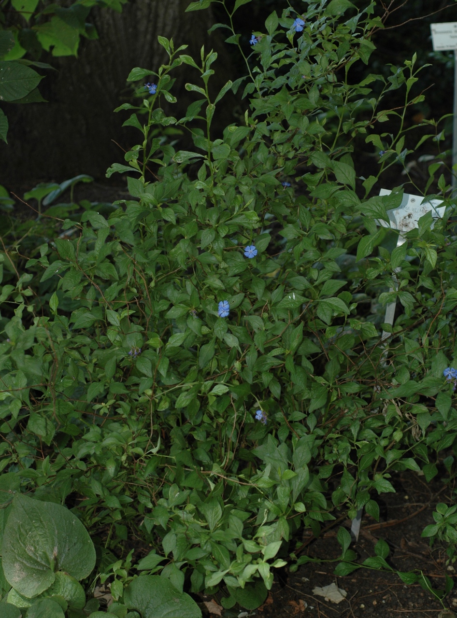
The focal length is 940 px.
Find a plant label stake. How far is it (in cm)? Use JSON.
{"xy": [402, 223], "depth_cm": 130.0}
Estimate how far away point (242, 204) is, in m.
1.13
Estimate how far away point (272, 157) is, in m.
1.18
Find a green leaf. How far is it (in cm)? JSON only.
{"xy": [58, 37], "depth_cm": 161.4}
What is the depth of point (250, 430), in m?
1.20
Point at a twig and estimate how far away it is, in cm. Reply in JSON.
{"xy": [401, 520], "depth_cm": 138.0}
